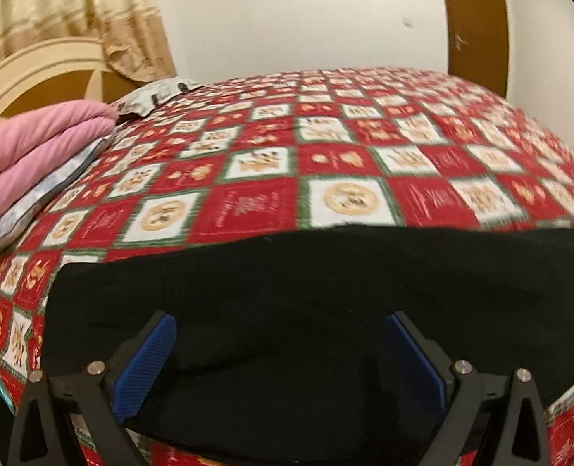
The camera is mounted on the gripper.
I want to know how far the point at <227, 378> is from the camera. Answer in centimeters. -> 12 cm
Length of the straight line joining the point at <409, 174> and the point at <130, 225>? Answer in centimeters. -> 32 cm
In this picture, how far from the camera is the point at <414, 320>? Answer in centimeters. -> 13 cm
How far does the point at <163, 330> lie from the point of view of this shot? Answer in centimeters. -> 9 cm
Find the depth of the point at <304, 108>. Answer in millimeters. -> 496 mm
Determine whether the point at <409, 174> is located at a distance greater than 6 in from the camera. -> yes
